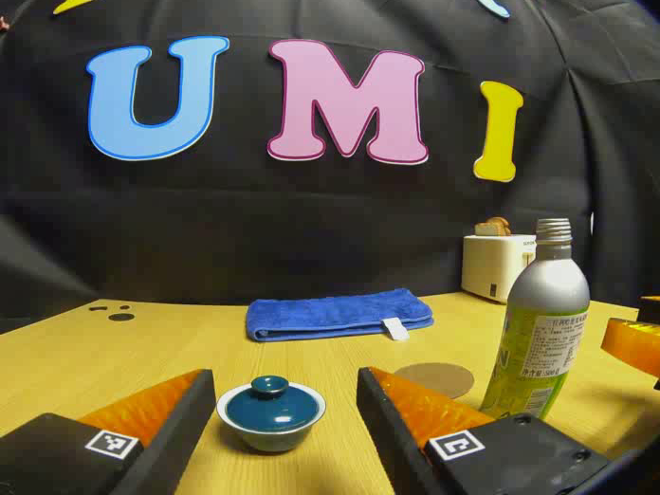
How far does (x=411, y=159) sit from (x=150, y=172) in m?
0.567

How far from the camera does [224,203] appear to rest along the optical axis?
23.20 inches

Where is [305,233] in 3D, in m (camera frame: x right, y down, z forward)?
(-0.051, -0.033, 0.644)

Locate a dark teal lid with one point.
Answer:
(270, 398)

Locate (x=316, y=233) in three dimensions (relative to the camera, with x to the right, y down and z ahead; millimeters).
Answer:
(-29, -33, 649)

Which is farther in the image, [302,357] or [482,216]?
[482,216]

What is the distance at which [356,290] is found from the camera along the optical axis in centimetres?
70.7

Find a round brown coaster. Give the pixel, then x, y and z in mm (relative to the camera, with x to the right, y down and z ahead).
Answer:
(435, 379), at (124, 168, 300)

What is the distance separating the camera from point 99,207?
524mm

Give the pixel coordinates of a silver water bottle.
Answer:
(540,324)

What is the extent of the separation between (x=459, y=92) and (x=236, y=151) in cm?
56.2

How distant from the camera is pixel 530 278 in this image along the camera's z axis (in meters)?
0.171

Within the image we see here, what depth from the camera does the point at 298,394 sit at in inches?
7.73

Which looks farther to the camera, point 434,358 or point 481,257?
point 481,257

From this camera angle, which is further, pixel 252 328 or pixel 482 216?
pixel 482 216

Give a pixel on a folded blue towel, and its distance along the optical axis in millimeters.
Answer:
(338,314), 541 millimeters

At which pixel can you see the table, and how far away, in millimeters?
(61, 362), 260 millimeters

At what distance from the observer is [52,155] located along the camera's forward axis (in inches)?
17.55

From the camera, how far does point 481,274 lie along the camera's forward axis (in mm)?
664

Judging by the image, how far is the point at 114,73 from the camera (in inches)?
17.10

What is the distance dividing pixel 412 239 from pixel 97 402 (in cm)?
68.5

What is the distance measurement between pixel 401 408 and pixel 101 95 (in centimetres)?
76.3
